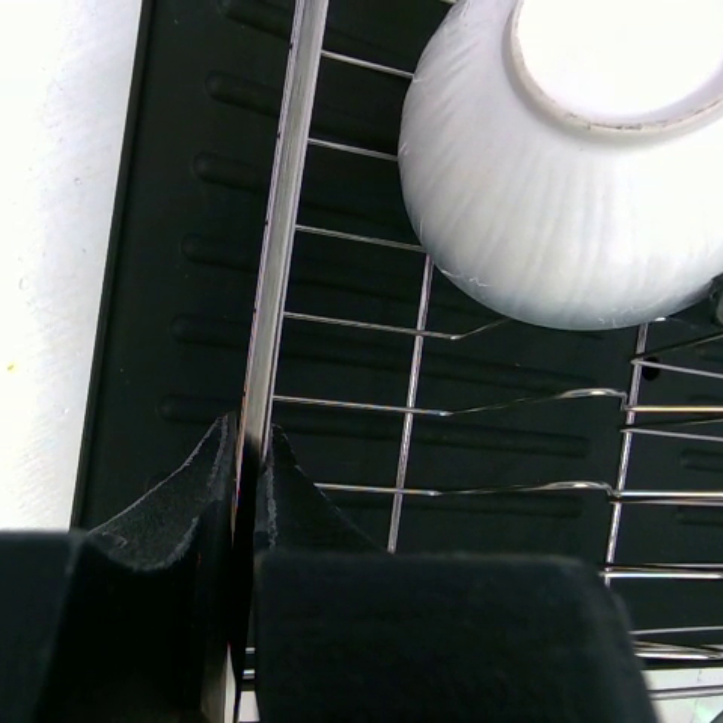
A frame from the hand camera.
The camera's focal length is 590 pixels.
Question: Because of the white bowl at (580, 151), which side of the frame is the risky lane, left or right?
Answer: right

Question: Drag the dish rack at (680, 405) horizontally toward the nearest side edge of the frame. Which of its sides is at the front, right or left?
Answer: right

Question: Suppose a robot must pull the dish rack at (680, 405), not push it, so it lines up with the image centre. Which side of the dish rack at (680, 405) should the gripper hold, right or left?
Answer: left

